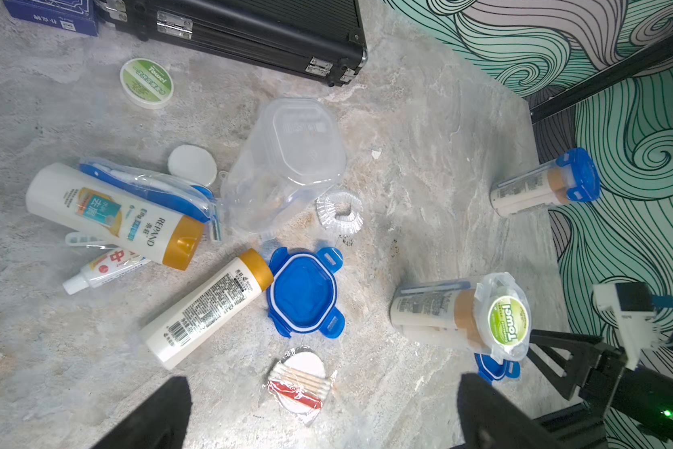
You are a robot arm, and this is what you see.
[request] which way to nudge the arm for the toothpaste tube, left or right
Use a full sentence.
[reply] Relative to my fingers, the toothpaste tube is on my left.
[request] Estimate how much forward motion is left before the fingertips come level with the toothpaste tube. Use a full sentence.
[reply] Only counting the approach direction, the toothpaste tube is forward of the fingertip plane by 13.2 cm.
